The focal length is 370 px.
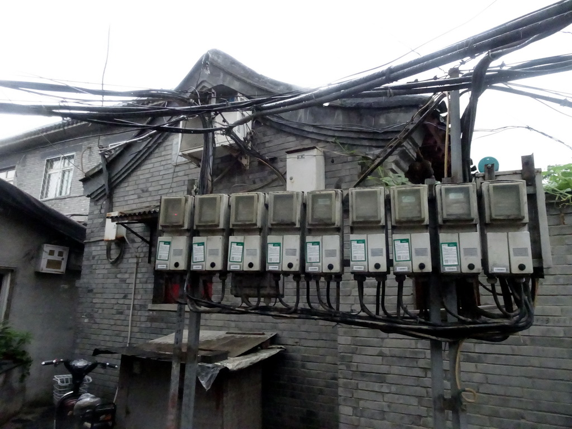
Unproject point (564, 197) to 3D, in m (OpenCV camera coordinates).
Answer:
(2.93, -0.18, 3.90)

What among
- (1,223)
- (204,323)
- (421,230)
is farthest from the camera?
(1,223)

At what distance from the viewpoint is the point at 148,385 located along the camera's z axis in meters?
4.69

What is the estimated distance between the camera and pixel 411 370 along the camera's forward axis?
4.31 meters

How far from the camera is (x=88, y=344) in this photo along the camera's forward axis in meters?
7.34

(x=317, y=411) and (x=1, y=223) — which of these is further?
(x=1, y=223)

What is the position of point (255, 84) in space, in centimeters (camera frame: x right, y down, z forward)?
(-52, -220, 628)

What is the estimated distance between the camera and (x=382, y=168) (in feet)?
16.6

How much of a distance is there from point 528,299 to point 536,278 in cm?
22

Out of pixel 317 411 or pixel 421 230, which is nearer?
pixel 421 230

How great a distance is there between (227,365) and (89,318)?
4751 mm

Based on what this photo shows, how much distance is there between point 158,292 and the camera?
22.5 ft

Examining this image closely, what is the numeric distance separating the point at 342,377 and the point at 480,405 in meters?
1.54

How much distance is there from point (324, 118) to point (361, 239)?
10.7ft

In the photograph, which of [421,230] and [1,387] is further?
[1,387]

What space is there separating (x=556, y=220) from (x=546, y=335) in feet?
3.96

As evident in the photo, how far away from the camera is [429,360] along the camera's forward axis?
4227mm

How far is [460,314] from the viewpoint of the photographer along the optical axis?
2.93 m

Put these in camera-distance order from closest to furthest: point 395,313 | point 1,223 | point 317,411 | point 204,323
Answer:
1. point 395,313
2. point 317,411
3. point 204,323
4. point 1,223

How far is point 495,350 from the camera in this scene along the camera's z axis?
4.02 metres

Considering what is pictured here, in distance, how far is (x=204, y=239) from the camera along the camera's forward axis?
10.9 ft

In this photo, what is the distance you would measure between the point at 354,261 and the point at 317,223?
0.43 metres

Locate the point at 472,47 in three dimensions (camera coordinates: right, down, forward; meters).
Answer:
(1.45, -1.29, 2.87)
